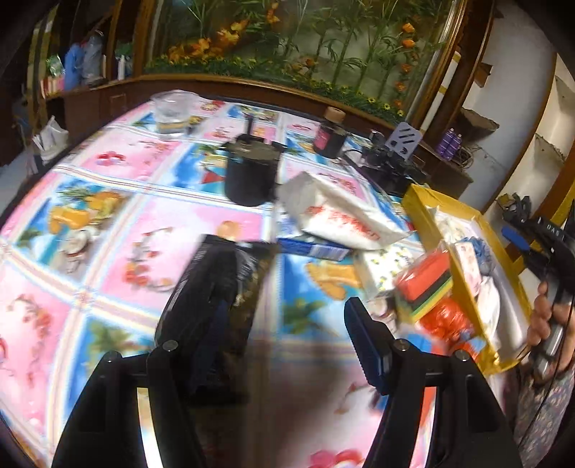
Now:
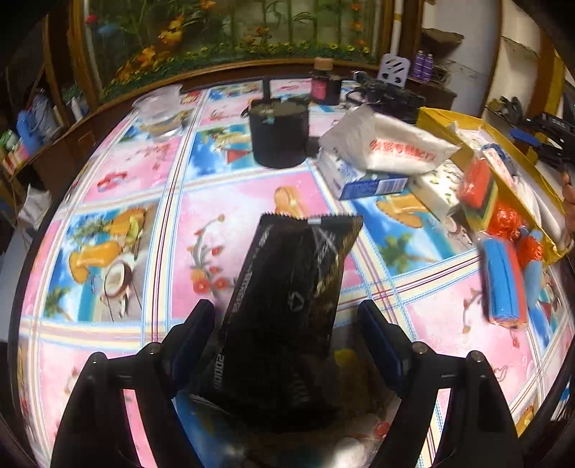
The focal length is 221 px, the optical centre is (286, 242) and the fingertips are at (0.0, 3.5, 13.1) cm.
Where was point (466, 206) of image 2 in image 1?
[399, 294]
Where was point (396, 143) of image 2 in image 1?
[344, 214]
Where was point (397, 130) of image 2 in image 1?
[343, 202]
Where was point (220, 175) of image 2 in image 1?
[189, 191]
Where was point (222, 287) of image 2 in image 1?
[143, 283]
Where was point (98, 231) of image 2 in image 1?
[81, 198]
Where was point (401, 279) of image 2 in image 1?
[290, 339]
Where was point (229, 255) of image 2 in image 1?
[160, 261]
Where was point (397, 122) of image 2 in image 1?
[346, 194]
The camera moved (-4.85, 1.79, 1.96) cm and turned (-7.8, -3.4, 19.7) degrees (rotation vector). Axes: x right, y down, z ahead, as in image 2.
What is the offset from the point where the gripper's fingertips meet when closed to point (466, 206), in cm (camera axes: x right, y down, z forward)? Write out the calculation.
In image 1: (399, 294)
Lens distortion: too large to triangulate
Estimated depth ≈ 15.2 cm
Right of the camera ≈ 16.6 cm
Down from the camera ≈ -3.3 cm
Offset = (right, down, depth) − fingertips = (16.6, -3.3, 15.2) − (0.0, 3.5, 13.1) = (16.6, -6.8, 2.1) cm
Would closing now pinch that exact spot? no
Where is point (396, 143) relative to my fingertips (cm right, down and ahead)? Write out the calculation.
In image 1: (344, 214)
Lens distortion: too large to triangulate
Estimated depth ≈ 15.8 cm
Right of the camera ≈ 9.4 cm
Down from the camera ≈ -8.4 cm
Offset = (right, down, depth) − fingertips = (9.4, -8.4, 15.8) − (0.0, 3.5, 13.1) = (9.4, -11.9, 2.7) cm
Would closing now pinch that exact spot? no
